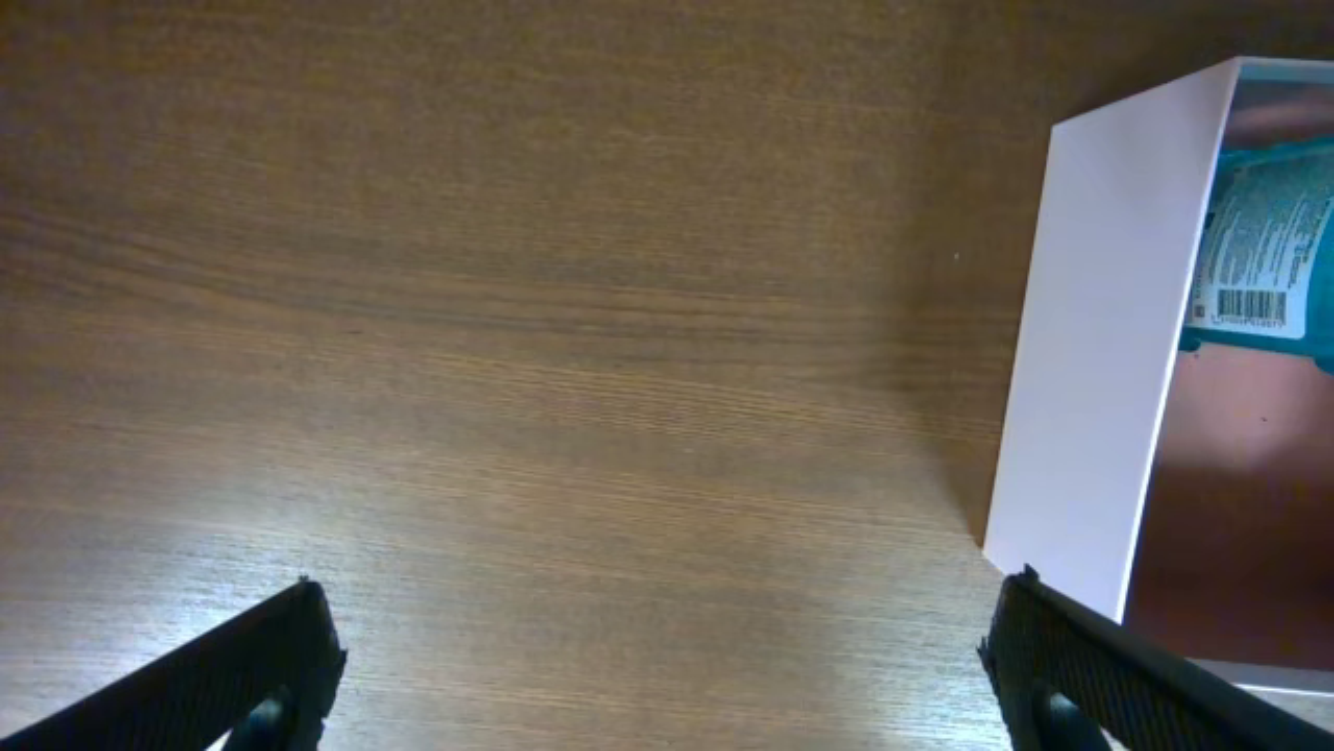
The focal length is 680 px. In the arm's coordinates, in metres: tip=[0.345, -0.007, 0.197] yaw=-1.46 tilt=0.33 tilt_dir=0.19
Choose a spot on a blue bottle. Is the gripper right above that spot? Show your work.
Blue bottle: pixel (1262, 284)
Where the gripper would land: (679, 392)
Offset right in the picture ≈ 0.179 m
Offset up in the picture ≈ 0.048 m
Picture right, in the arm's axes = (cos(yaw), sin(yaw)) = (cos(-1.46), sin(-1.46)) = (0.111, -0.994)
Picture up, in the arm's axes = (-sin(yaw), cos(yaw)) = (0.994, 0.111)
Move = offset right × picture right + offset up × picture up = 0.179 × (0.111, -0.994) + 0.048 × (0.994, 0.111) = (0.068, -0.173) m
Goal = tip + move = (0.345, -0.007) + (0.068, -0.173) = (0.413, -0.180) m
Length of the move = √(0.068² + (-0.173)²) = 0.186 m
Lined up (within 0.02 m)? 0.186 ≥ 0.02, so no
